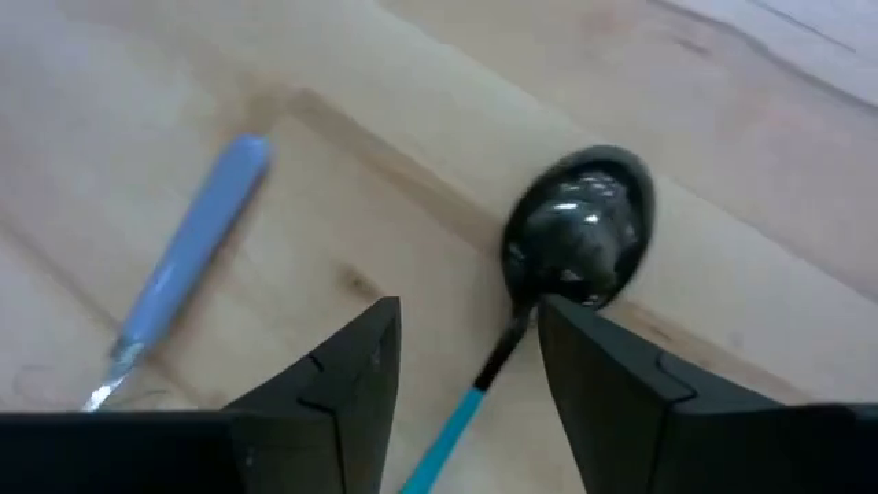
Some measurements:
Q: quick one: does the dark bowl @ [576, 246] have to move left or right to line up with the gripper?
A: left
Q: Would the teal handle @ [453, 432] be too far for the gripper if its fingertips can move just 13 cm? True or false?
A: false
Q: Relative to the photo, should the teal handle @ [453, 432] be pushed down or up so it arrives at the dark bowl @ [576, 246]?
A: up
